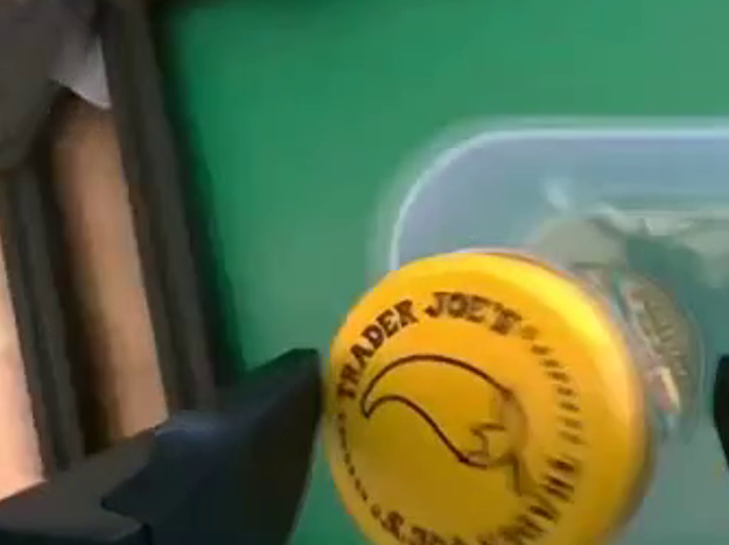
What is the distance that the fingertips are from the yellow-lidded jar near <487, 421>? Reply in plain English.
Straight-line range from the fingertips to the yellow-lidded jar near <487, 421>: 0.6 inches.
